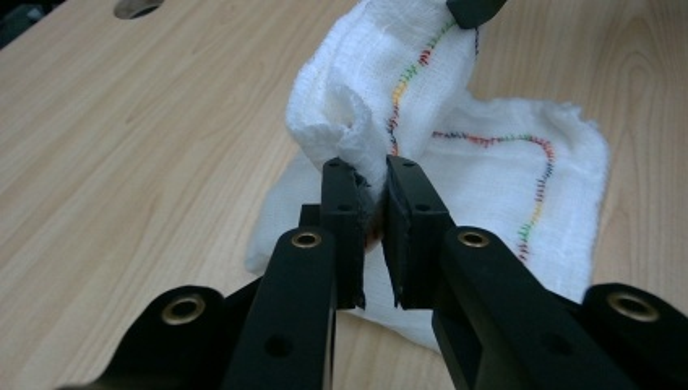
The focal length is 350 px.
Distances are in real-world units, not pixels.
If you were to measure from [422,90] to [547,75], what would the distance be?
13.9 cm

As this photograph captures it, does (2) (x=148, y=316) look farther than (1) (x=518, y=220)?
No

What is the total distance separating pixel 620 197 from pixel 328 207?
16.8 cm

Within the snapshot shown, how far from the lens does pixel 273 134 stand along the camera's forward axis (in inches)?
8.69

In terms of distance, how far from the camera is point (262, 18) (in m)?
0.288

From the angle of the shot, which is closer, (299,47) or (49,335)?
(49,335)

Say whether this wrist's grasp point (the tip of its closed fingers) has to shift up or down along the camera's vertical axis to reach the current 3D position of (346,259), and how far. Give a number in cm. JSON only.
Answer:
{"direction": "down", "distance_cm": 1.9}

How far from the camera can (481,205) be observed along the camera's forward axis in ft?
0.566

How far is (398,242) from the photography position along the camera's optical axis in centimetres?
8.7

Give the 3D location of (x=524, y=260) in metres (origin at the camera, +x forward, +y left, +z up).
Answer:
(0.160, -0.082, -0.030)

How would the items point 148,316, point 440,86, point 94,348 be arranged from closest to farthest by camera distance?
point 148,316 → point 440,86 → point 94,348

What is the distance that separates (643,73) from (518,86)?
0.074 m

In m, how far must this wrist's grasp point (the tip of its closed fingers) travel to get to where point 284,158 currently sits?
0.111

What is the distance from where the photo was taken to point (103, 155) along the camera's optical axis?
0.750 feet

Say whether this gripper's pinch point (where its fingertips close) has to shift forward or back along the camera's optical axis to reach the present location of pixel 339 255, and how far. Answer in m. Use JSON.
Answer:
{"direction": "back", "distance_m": 0.028}

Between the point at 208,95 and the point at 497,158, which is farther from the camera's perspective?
the point at 208,95

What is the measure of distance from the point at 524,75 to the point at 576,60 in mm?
36

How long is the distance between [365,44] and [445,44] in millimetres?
38

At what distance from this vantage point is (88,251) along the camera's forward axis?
0.192 m

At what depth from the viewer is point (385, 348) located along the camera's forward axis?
0.491 feet

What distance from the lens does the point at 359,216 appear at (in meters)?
0.082

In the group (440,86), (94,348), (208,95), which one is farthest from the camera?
(208,95)

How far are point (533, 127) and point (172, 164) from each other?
21.2cm

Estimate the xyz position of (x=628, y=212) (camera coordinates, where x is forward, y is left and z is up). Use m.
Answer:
(0.168, -0.137, -0.008)

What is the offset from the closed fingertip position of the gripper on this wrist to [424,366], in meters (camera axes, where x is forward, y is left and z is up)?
(0.037, -0.028, -0.075)

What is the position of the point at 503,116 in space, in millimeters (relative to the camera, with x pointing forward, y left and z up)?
(200, -91, 45)

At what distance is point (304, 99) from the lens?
102mm
